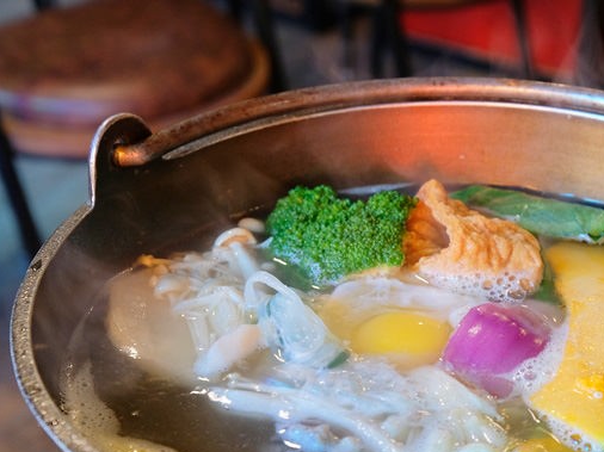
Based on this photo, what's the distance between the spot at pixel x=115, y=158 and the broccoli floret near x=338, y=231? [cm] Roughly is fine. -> approximately 8 cm
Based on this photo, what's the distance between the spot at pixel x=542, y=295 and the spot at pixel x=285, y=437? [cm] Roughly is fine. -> approximately 11 cm
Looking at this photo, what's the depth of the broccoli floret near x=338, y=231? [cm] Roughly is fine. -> approximately 46 cm
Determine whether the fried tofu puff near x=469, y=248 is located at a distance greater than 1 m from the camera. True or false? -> false
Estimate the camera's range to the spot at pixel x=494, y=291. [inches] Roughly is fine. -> approximately 18 in
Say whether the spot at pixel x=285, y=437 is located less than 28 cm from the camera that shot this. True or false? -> false
